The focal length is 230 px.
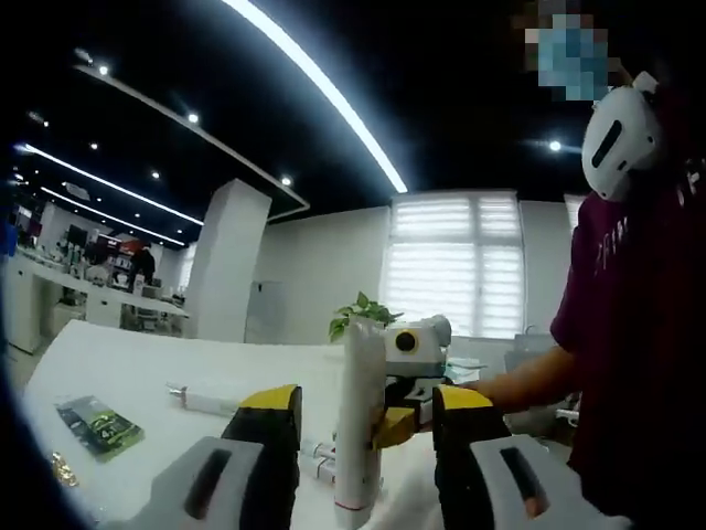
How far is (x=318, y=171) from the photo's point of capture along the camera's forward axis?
2775 mm

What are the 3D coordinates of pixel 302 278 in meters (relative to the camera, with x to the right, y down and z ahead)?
(-0.890, -0.022, 3.368)

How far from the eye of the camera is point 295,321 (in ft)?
10.587

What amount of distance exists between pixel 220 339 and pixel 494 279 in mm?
3259

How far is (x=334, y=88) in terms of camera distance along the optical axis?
4.152 ft

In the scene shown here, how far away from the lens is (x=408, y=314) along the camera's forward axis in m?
2.613

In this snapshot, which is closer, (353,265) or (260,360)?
(260,360)

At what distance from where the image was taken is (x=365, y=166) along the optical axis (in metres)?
2.604

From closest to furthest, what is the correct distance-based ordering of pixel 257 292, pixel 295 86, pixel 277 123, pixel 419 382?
pixel 419 382 → pixel 295 86 → pixel 277 123 → pixel 257 292

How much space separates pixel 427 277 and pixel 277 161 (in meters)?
2.363

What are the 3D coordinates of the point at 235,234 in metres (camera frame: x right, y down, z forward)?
(-1.620, -0.579, 2.612)

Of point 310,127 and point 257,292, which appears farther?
point 257,292

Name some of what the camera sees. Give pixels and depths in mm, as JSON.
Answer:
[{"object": "white tube", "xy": [359, 421], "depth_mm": 124}]

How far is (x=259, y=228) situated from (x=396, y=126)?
2176mm

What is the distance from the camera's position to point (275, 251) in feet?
12.520

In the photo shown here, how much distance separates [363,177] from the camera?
282.8 centimetres

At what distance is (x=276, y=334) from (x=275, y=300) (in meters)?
0.510

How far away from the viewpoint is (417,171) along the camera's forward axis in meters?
2.595
